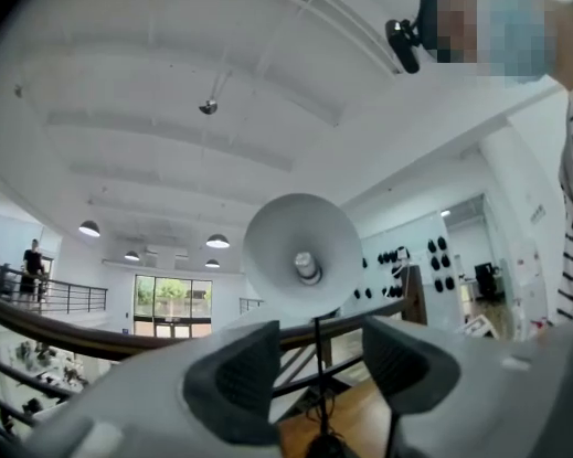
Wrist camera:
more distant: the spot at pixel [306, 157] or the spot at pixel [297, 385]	The spot at pixel [306, 157]
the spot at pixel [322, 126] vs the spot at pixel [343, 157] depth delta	0.52 metres
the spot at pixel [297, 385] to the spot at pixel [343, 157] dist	2.48 metres
